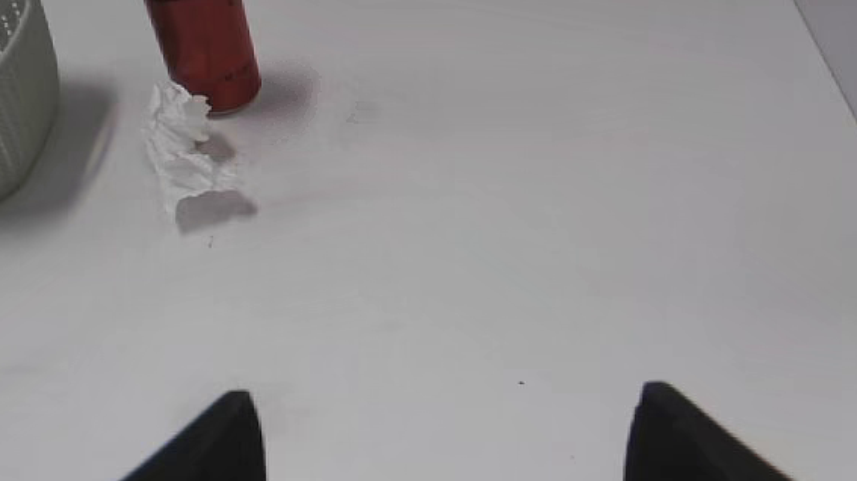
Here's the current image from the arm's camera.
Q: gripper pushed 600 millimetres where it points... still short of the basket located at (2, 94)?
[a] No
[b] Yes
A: [a] No
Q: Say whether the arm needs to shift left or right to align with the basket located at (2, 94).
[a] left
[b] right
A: [a] left
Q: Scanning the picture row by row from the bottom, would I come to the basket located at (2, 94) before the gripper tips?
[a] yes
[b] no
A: [b] no
